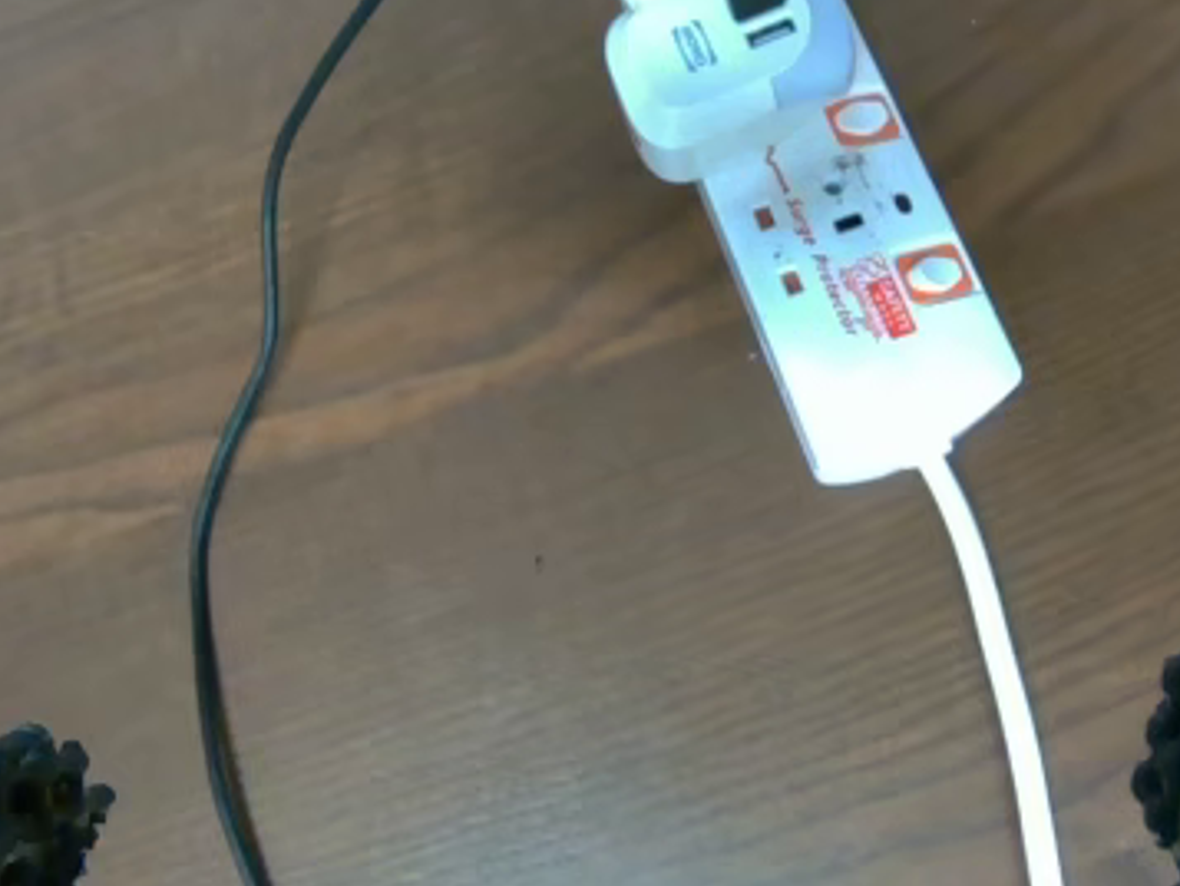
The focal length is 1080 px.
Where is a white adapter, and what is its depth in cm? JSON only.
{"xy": [755, 100], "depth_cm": 30.4}
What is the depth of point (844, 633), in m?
0.32
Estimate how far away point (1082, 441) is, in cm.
31.8
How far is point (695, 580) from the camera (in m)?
0.33
